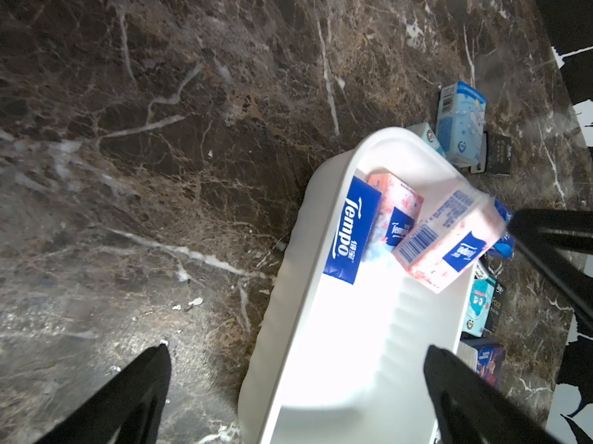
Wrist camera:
Were this image turned on its side counterclockwise, would the blue pack seen at x=360, y=207 be shown below or above the pink-and-white pack seen at x=455, y=232? -> below
Would the NumPy slice img[:, :img.shape[1] // 2] include the barcode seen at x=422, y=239? -> no
If the blue pack seen at x=360, y=207 and the light-blue pack seen at x=462, y=103 were packed in a box in reverse order from how the photo shows them, which side would the blue pack seen at x=360, y=207 be on, left or right? -> right
In a NumPy image array indexed as img[row, col] with row 0 at the top, is the row index of the light-blue pack seen at x=462, y=103 smaller than that of the barcode? -> yes
Would swinging the camera left bring the barcode closer to the middle of the image? -> no
